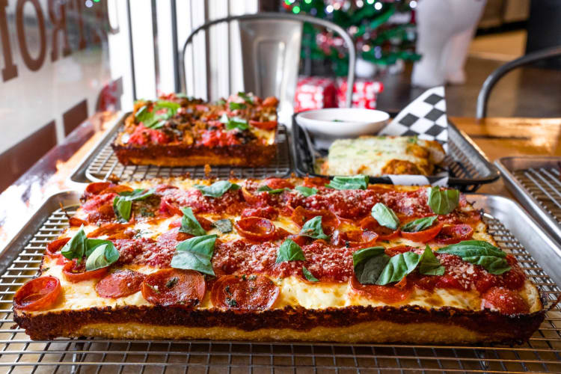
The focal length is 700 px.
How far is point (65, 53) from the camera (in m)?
0.894
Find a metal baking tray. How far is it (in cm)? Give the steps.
Location: (127, 173)
Edges: (73, 170), (289, 161)
Apparent size = √((289 − 73)² + (170 − 161)²) = 216 px
Real size ≈ 22.6 cm
Depth = focal length × real size ÷ apparent size = 700 × 22.6 ÷ 216 = 73.2 cm
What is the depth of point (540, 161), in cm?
73.6
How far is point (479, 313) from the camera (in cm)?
48.5
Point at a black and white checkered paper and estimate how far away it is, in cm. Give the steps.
Location: (423, 128)
Edges: (414, 184), (428, 90)
Apparent size = √((428 − 414)² + (184 − 90)²) = 95 px
Real size ≈ 10.9 cm
Depth = focal length × real size ÷ apparent size = 700 × 10.9 ÷ 95 = 80.3 cm
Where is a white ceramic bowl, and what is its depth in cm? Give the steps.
Location: (342, 122)
Edges: (297, 123), (387, 121)
Apparent size = √((387 − 297)² + (123 − 121)²) = 90 px
Real size ≈ 10.2 cm
Depth = focal length × real size ÷ apparent size = 700 × 10.2 ÷ 90 = 79.3 cm
